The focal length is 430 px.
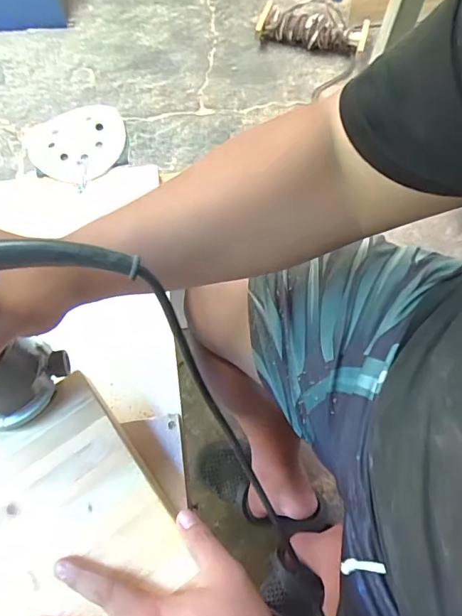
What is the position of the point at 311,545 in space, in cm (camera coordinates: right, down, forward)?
(14.4, 42.5, 75.5)

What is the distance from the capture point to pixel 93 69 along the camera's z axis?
1357 mm

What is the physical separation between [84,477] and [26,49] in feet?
4.92

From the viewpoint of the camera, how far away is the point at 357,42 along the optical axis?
1.35 m

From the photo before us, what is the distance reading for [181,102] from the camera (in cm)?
131.0

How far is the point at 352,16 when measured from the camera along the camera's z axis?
4.561 feet

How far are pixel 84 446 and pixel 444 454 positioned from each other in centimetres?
28.0

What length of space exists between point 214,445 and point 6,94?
1.21 meters

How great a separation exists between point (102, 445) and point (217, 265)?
0.603 ft

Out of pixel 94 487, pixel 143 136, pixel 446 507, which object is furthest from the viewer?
pixel 143 136

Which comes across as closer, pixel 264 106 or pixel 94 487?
pixel 94 487

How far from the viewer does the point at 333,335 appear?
41.1 cm

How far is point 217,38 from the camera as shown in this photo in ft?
4.60

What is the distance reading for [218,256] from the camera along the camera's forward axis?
12.81 inches

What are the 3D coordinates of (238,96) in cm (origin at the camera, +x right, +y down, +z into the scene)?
(2.3, -64.4, 133.5)

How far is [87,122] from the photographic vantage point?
1.830 ft

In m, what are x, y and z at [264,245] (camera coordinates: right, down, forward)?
(0.025, -0.047, 0.326)

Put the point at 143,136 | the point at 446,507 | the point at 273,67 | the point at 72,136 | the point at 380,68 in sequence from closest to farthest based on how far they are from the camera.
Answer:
the point at 446,507 → the point at 380,68 → the point at 72,136 → the point at 143,136 → the point at 273,67

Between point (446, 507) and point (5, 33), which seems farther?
point (5, 33)

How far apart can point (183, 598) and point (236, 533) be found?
587 millimetres

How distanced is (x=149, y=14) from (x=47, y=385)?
1.49m

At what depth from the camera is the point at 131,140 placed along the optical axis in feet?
4.10
